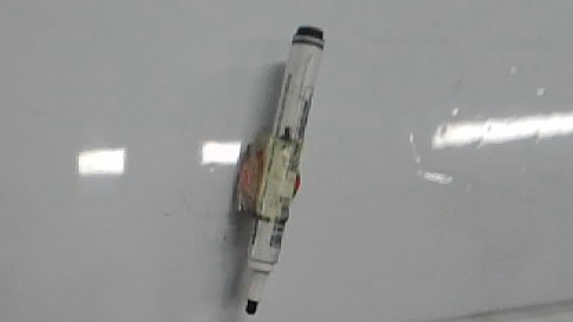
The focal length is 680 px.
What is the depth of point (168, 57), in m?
0.32
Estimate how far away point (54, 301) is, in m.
0.31
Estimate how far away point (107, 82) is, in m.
0.32
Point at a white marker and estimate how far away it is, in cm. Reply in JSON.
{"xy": [278, 158], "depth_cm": 31.2}
